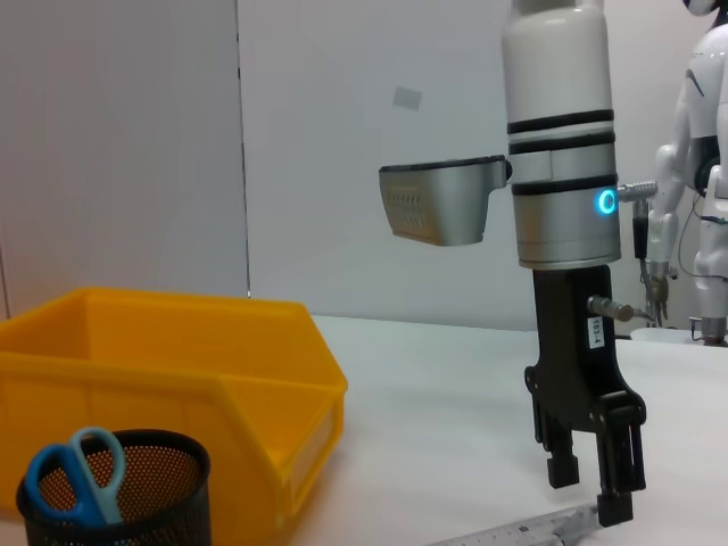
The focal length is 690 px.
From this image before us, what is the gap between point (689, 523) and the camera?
45.2 centimetres

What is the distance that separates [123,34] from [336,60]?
263 millimetres

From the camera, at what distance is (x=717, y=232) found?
1.694 metres

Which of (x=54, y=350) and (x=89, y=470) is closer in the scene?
(x=89, y=470)

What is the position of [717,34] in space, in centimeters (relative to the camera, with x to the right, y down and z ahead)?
(92.8, -62.0, 179.4)

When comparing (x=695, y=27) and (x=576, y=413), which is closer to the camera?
(x=576, y=413)

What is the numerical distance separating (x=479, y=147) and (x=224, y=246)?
31.1 centimetres

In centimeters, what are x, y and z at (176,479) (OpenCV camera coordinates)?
(-9.0, 10.3, 35.2)

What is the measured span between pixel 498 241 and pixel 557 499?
1.236 ft

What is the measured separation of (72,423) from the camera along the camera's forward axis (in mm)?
419

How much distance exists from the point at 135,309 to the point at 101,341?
0.042 metres

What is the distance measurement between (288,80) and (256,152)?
9.2 centimetres

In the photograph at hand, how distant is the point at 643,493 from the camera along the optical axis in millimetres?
486

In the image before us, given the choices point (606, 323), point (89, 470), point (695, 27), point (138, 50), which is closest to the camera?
point (89, 470)

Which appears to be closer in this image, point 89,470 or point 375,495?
point 89,470

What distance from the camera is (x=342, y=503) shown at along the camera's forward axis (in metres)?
0.474

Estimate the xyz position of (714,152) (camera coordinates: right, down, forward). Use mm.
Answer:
(958, -328, 1868)

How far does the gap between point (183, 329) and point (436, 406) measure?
235mm

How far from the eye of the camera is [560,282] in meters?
0.378

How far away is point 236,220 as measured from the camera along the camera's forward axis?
0.825m

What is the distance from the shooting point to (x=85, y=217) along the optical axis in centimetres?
55.0

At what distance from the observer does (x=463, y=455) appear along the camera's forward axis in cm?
53.6

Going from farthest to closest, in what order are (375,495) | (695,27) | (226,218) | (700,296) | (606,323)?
(695,27), (700,296), (226,218), (375,495), (606,323)
